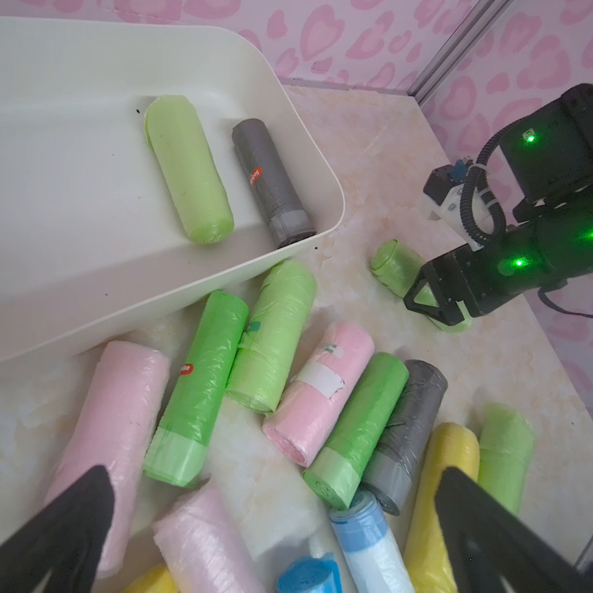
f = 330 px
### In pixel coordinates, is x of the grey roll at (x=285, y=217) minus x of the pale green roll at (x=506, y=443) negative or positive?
Negative

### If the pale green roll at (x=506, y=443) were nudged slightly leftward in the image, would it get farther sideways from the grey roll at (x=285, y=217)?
No

